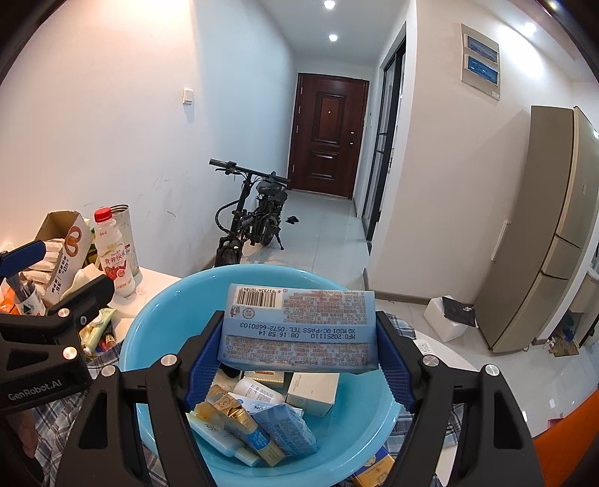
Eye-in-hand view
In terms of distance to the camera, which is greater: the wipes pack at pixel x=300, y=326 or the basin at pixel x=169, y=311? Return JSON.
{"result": "basin"}
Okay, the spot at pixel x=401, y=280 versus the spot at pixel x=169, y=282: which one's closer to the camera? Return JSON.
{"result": "spot at pixel x=169, y=282"}
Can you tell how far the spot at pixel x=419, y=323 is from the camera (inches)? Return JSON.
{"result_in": 56.3}
